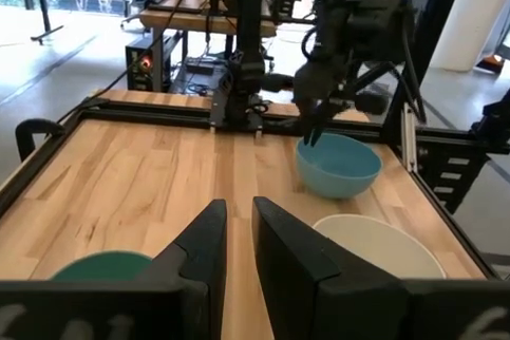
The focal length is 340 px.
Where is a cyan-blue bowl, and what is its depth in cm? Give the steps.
Position in the image: (340, 165)
Endpoints: (297, 165), (381, 165)
Size in pixels = 381 - 297 = 84 px
Actual size: about 15.0 cm
Depth = focal length * actual size / size in pixels = 340 * 15.0 / 84 = 60.7 cm
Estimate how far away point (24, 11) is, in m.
4.453
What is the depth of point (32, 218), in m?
0.529
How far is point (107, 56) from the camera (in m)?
3.549
